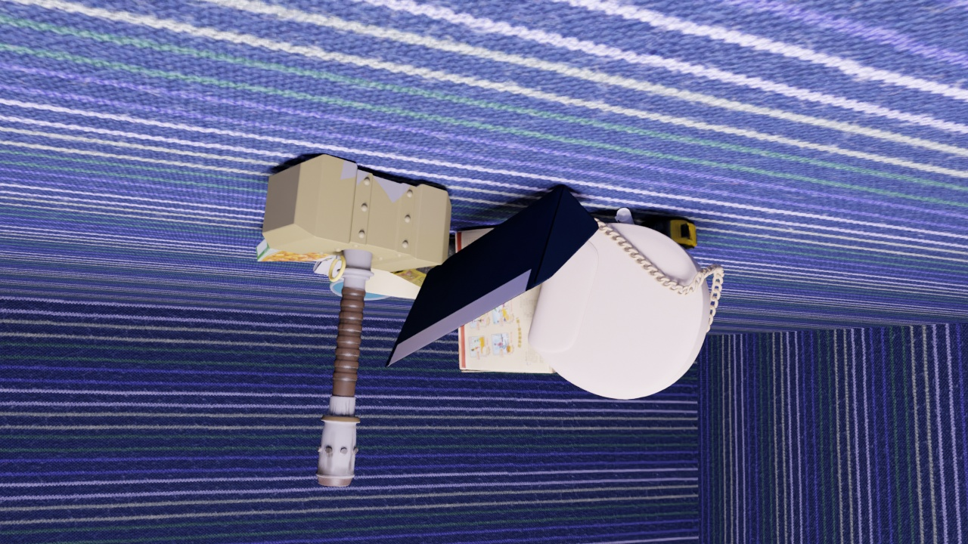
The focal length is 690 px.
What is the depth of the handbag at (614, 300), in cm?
85.8
